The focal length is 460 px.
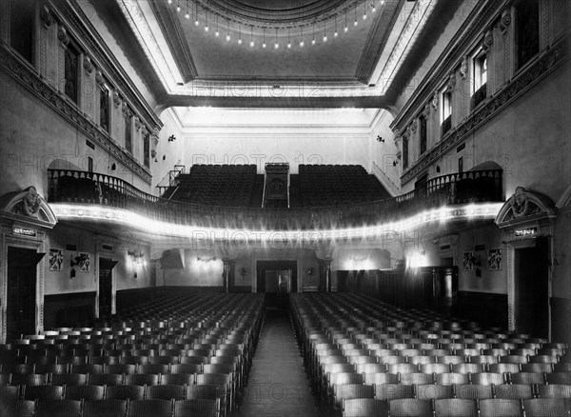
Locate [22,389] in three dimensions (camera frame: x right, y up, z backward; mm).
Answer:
(-2582, -1779, -4484)

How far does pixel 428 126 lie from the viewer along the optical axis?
17.4 m

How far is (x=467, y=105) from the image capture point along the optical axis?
1341 cm

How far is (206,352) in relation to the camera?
6773 millimetres

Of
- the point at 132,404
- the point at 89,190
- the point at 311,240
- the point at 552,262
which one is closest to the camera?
the point at 132,404

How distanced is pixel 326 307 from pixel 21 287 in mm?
7568

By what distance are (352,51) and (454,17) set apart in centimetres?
632

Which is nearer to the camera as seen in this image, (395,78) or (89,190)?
(89,190)

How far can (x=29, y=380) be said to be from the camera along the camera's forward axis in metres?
5.12

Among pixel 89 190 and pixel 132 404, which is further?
pixel 89 190

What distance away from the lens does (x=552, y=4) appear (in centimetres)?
895

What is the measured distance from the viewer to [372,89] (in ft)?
75.7

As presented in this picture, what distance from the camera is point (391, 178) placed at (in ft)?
77.9

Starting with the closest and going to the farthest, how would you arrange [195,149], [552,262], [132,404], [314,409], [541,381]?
[132,404], [541,381], [314,409], [552,262], [195,149]

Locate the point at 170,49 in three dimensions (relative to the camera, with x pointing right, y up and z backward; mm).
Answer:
(-4795, 6665, -19109)

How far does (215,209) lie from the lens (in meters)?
18.9

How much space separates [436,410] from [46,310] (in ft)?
31.3

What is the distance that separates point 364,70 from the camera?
2192cm

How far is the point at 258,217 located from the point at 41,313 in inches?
382

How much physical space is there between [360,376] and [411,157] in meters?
15.7

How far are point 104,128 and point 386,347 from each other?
1174 cm

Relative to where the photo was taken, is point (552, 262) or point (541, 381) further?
point (552, 262)

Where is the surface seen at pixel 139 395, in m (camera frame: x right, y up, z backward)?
(-1.45, -1.86, -4.54)
